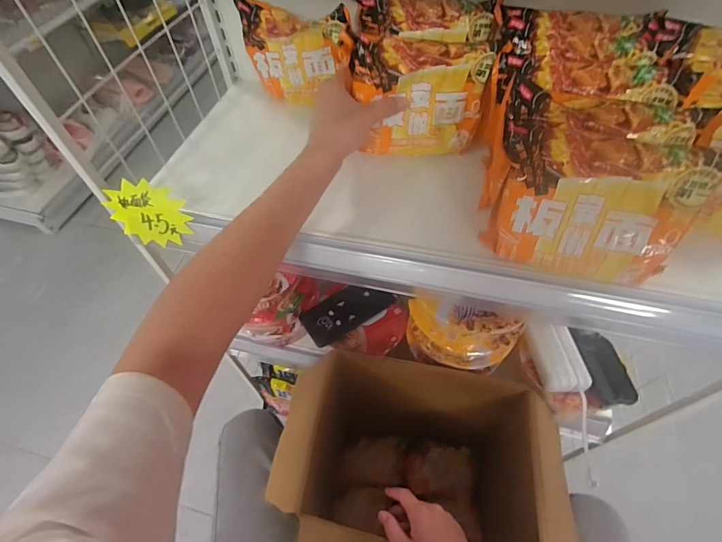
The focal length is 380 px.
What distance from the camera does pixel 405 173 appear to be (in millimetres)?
487

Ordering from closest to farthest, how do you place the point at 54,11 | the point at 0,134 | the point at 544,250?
the point at 544,250 < the point at 0,134 < the point at 54,11

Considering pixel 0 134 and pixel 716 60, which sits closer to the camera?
pixel 716 60

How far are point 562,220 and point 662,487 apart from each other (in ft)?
3.382

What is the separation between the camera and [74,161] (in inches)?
16.03

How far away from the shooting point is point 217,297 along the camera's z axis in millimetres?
315

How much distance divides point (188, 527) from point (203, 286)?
1018 millimetres

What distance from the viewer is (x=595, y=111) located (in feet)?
1.130

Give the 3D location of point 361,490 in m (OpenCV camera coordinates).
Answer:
(0.001, 0.458, 0.802)

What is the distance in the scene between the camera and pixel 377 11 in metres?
0.484

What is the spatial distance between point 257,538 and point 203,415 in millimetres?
621

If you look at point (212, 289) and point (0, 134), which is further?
point (0, 134)

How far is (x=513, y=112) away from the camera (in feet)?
1.211

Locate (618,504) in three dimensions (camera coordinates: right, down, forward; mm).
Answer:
(670, 608, 1000)

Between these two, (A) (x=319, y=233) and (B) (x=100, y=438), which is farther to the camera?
(A) (x=319, y=233)

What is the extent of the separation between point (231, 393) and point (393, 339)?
0.703 meters

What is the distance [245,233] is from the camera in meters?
0.335

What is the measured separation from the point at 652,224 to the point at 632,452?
3.164 ft

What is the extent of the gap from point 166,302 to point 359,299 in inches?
16.57

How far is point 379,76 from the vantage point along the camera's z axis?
39.6cm

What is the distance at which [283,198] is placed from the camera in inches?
13.81

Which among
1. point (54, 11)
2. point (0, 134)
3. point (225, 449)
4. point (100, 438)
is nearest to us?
point (100, 438)

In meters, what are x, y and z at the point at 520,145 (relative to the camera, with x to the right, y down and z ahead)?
(0.139, -0.110, 0.336)
